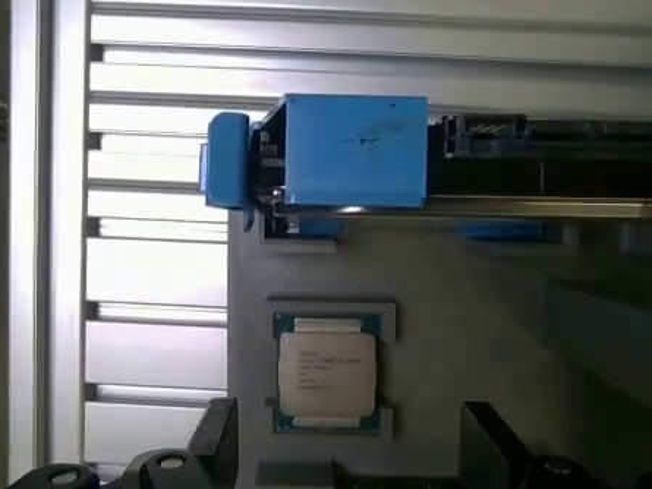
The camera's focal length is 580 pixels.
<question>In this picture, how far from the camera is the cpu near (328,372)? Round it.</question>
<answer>The distance from the camera to the cpu near (328,372) comes out to 10 in.</answer>
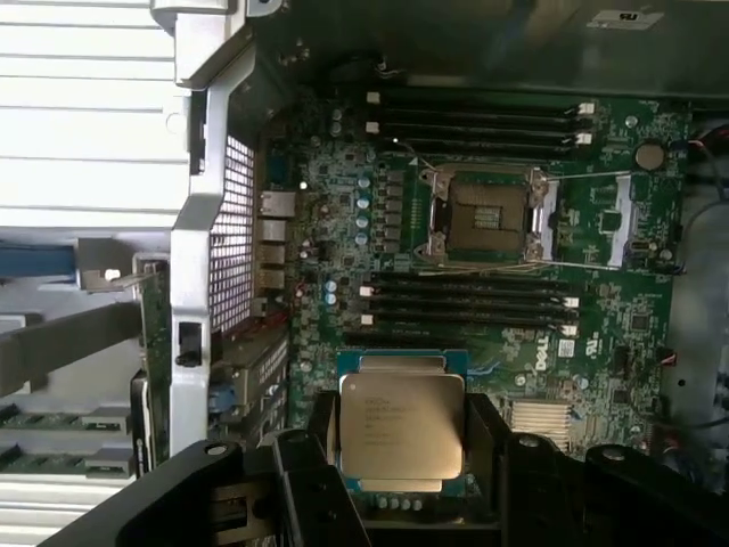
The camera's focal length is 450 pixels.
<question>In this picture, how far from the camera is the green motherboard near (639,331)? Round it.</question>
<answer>The distance from the camera to the green motherboard near (639,331) comes out to 13 in.</answer>
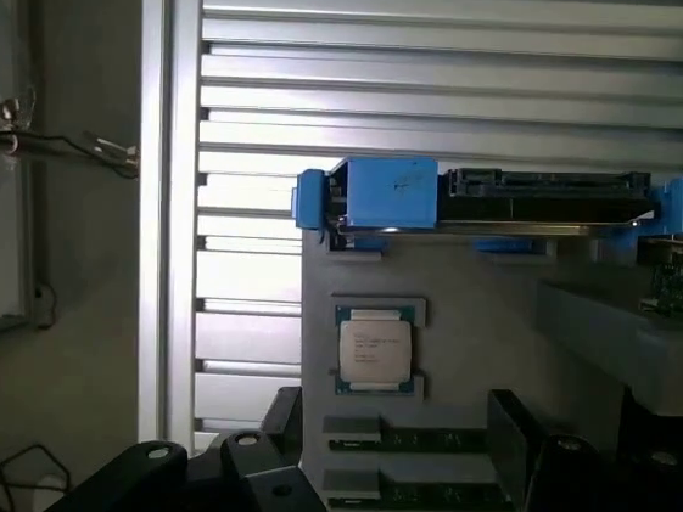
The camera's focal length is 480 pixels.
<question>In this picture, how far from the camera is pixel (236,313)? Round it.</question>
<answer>The distance from the camera to pixel (236,313) comes out to 12 in.</answer>
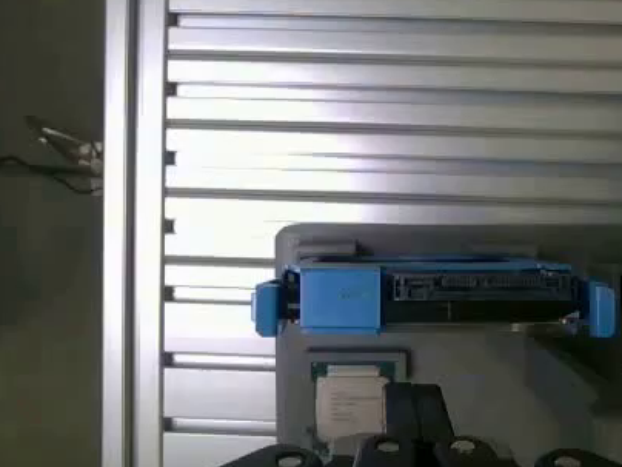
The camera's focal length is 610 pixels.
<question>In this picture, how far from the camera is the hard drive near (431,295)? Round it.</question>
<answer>The distance from the camera to the hard drive near (431,295) comes out to 8 in.</answer>
